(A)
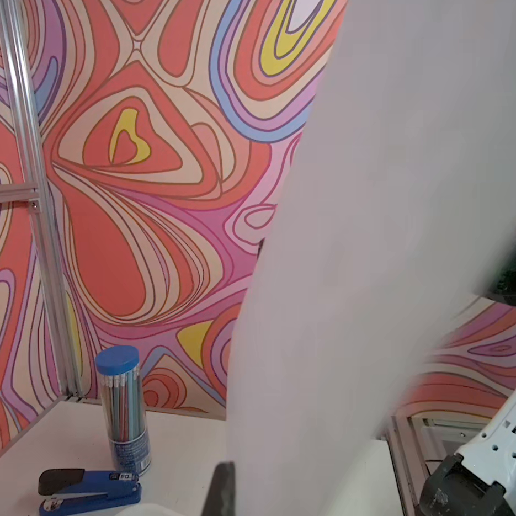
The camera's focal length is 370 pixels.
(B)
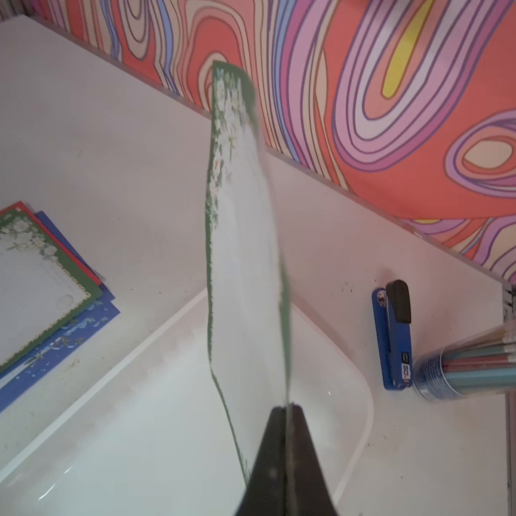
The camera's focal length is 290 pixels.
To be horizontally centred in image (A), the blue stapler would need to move right.
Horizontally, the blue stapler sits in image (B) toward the right.
